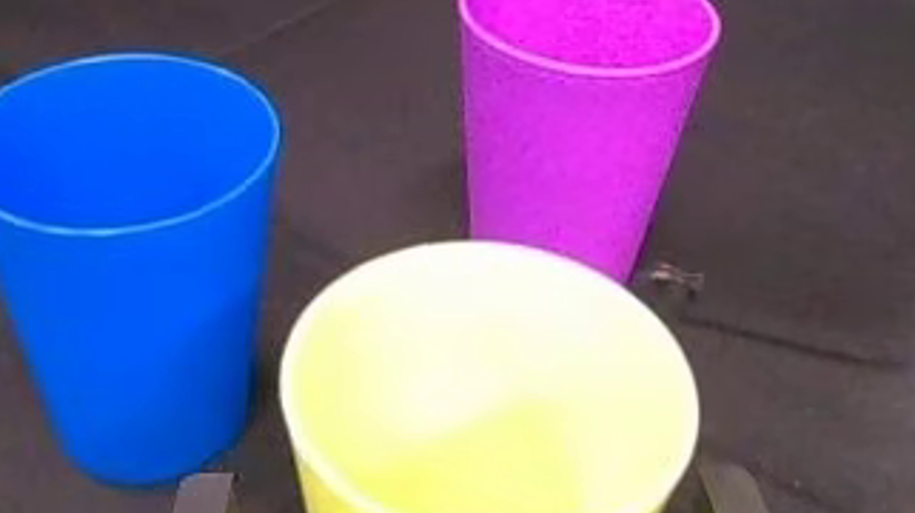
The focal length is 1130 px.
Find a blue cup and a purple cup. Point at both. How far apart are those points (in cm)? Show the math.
Blue cup: at (112, 175), depth ~ 26.0 cm
Purple cup: at (568, 161), depth ~ 26.6 cm
Difference across the image ~ 10.6 cm
Depth difference = 26.6 - 26.0 = 0.6 cm
Total distance = sqrt(difference across the image**2 + depth difference**2) = sqrt(10.6**2 + 0.6**2) = 10.6 cm
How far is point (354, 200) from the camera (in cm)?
34.3
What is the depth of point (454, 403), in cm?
20.8
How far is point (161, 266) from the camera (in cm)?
20.5
